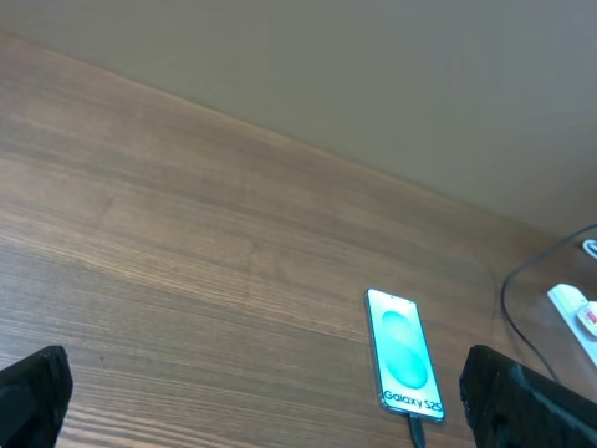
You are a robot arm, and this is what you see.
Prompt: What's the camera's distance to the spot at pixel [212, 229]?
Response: About 45.6 centimetres.

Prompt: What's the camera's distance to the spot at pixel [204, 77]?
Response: About 62.5 centimetres.

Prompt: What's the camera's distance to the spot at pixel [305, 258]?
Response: About 49.0 centimetres.

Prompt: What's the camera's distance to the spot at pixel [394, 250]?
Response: About 58.3 centimetres.

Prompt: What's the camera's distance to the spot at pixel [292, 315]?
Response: About 41.8 centimetres.

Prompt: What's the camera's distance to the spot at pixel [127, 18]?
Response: About 56.3 centimetres.

